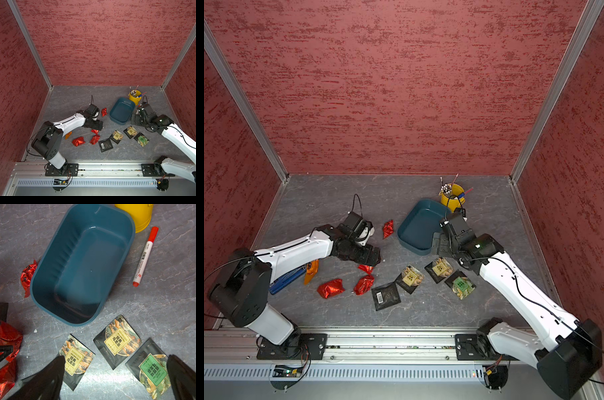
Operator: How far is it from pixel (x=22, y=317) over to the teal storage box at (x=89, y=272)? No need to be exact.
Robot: 22 centimeters
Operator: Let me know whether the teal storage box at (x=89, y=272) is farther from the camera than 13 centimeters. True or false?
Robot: true
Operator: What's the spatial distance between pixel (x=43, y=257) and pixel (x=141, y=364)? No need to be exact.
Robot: 30 centimeters
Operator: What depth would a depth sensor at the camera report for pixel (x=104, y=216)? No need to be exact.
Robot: 26 centimeters
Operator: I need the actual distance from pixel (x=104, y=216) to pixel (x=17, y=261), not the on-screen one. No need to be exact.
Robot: 28 centimeters
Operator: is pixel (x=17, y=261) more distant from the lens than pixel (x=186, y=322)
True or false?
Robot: true
